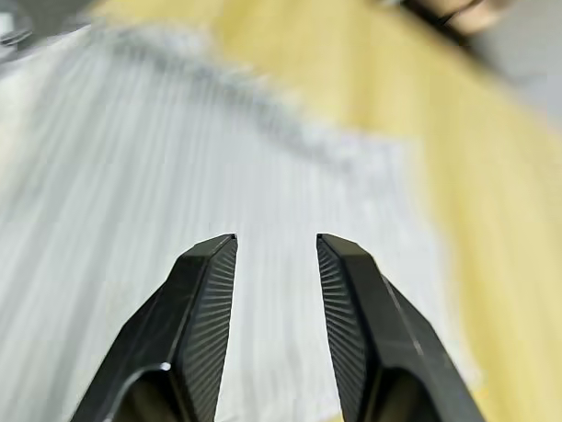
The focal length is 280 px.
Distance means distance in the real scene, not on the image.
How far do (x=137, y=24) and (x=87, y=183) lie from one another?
0.196 meters

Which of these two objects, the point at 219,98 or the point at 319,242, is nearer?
the point at 319,242

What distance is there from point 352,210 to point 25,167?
0.275 m

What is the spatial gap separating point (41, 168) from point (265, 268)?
172mm

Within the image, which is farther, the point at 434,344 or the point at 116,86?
the point at 116,86

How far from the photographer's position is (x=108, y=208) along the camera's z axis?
0.649 ft

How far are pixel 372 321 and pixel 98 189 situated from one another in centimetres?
21.1

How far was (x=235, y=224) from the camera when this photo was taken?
0.765ft

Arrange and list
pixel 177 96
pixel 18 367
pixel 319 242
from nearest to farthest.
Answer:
pixel 319 242, pixel 18 367, pixel 177 96

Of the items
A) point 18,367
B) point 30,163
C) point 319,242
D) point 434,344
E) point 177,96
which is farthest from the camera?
point 177,96

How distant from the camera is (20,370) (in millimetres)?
140

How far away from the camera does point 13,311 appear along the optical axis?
5.94 inches

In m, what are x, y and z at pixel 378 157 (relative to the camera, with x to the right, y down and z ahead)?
(0.127, -0.069, 0.367)

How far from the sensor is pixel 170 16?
31.8 centimetres

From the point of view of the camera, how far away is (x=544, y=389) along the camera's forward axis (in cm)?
29.3

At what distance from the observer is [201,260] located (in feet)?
0.241

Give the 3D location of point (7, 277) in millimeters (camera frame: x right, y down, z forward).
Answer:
(-156, 38, 157)

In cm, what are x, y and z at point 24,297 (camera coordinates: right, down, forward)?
(-14.6, 4.9, 15.6)

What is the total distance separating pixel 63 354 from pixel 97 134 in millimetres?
157

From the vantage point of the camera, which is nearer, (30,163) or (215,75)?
(30,163)

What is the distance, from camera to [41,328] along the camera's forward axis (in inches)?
6.00

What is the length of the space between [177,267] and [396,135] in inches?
16.07

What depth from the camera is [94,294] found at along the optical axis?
6.67 inches
